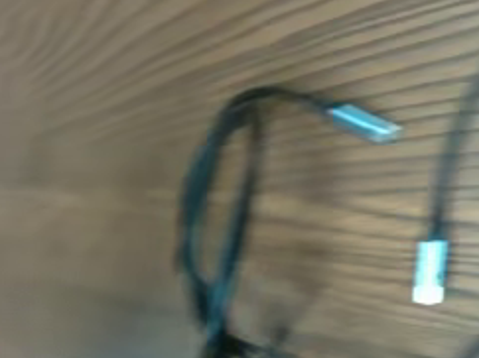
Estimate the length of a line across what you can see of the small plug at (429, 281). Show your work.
Actual size ≈ 2.9 cm
Edge pixels: (428, 304), (431, 241)
Apparent size = √((431 − 428)² + (304 − 241)²) = 63 px
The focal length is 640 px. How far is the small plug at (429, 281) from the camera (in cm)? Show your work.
Distance = focal length × actual size / apparent size = 640 × 2.9 / 63 = 29.5 cm
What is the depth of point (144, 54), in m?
0.378
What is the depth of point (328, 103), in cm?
30.6
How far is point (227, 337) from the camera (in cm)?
37.3
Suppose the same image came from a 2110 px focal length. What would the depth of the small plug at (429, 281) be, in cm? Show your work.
Distance = focal length × actual size / apparent size = 2110 × 2.9 / 63 = 97.1 cm
